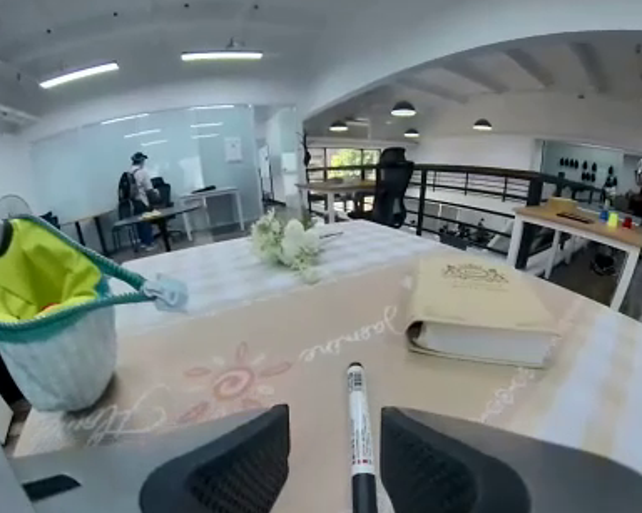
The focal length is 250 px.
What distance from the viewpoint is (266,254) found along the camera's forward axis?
52.2 centimetres

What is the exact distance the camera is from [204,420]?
18.1 centimetres

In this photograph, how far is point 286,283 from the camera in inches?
17.44

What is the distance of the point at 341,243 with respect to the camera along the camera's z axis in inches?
26.02

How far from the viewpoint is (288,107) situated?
5100mm

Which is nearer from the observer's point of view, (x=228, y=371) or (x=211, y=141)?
(x=228, y=371)

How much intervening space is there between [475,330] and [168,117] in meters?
5.625

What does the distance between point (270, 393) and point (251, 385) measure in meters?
0.023

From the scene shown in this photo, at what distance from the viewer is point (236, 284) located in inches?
17.56

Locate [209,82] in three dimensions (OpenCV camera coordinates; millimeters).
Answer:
(-2115, -3346, 4203)

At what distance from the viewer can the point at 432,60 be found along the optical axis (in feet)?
8.027

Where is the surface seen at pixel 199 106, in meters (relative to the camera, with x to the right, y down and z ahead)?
(-2.283, -2.877, 4.256)

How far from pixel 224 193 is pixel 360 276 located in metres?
4.908

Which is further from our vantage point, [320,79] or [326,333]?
[320,79]

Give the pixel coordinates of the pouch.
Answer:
[45,311]

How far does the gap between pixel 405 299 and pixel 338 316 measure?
0.358 ft

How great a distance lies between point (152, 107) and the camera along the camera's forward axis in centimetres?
388.4

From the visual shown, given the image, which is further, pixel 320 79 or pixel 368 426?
pixel 320 79

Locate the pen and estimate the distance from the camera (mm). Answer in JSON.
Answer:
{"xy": [360, 445], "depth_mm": 153}
